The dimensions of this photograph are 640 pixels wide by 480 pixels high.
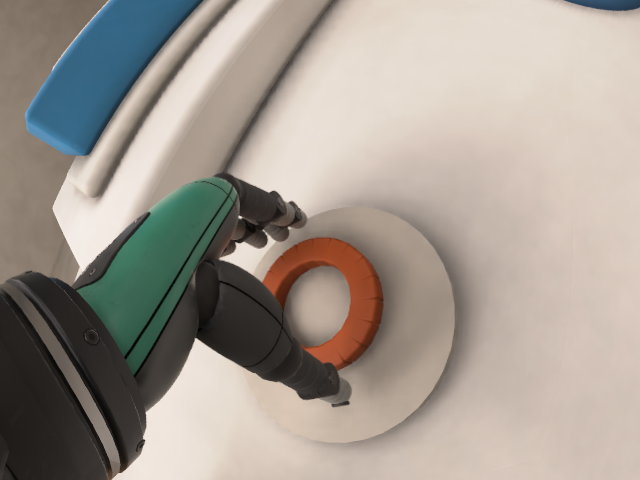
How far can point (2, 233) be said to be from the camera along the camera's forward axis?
2684 mm

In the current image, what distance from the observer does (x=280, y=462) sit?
0.200 m

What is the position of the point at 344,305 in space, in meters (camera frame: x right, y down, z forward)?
(0.016, 0.042, 0.203)

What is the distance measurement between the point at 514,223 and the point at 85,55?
563 millimetres

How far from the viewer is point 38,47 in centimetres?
241.6

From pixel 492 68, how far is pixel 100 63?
0.515 metres

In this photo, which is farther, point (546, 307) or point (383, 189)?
point (383, 189)

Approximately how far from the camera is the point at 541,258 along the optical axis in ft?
0.548

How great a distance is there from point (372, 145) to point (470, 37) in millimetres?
165

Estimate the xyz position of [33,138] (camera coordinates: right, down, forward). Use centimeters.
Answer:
(-362.1, -128.3, 278.1)

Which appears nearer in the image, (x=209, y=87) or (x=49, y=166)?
(x=209, y=87)

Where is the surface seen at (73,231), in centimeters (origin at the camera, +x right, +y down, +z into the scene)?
(-38.1, -1.3, 39.6)

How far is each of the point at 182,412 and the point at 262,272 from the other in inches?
6.71

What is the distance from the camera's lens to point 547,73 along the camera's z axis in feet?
0.664

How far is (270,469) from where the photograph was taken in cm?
20.1

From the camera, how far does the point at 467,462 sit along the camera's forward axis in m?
0.144

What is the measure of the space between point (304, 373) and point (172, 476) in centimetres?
26.0

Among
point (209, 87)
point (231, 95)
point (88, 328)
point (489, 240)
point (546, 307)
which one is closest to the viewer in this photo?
point (88, 328)

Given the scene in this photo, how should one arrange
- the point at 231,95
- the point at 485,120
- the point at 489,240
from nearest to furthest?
the point at 489,240
the point at 485,120
the point at 231,95

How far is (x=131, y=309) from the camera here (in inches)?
2.70

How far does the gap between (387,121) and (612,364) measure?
25.6cm

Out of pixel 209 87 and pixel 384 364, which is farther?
pixel 209 87

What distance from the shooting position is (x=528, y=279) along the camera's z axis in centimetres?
16.7
